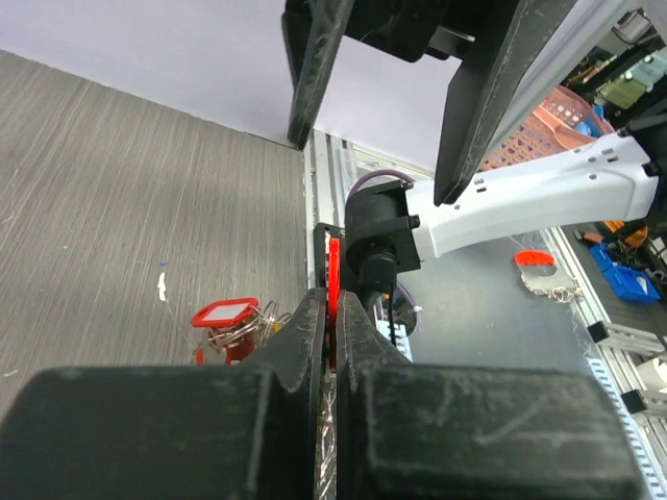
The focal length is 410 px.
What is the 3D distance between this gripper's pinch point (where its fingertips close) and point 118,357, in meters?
0.267

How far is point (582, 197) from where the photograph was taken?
1.087 feet

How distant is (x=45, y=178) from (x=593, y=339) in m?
0.790

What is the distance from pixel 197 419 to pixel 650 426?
0.767 meters

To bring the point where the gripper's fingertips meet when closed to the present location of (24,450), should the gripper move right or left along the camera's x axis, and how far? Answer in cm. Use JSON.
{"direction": "left", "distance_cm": 2.1}

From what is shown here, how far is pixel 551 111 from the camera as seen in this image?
0.796 m

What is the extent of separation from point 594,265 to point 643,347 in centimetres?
245.1

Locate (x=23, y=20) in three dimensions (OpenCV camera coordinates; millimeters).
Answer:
(-388, -290, 508)

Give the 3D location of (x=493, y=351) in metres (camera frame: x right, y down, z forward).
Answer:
(0.213, 0.133, 0.542)

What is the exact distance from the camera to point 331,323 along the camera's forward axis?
0.396ft

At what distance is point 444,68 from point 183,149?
38.9 cm

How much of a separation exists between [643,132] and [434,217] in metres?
0.181

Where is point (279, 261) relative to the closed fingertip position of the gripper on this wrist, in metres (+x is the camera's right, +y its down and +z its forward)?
(-0.060, -0.005, 0.325)

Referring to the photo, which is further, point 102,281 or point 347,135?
point 347,135

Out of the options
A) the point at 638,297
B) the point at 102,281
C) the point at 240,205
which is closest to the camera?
the point at 102,281

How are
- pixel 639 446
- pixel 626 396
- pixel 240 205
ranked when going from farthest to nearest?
pixel 626 396 > pixel 639 446 > pixel 240 205

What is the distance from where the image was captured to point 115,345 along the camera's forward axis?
34.1cm

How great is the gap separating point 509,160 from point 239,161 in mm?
549

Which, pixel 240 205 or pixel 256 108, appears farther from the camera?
pixel 256 108

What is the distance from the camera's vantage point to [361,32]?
171 mm

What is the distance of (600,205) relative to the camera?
33.4 cm

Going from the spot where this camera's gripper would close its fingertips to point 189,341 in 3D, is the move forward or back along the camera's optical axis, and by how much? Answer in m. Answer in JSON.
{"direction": "forward", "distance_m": 0.222}

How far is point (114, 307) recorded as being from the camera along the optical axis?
0.360 metres

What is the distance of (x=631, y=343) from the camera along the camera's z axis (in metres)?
0.677

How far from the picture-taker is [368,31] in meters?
0.170

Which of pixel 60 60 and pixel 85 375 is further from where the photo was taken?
pixel 60 60

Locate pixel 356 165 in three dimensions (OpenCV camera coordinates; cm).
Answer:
(3.8, -14.1, 66.3)
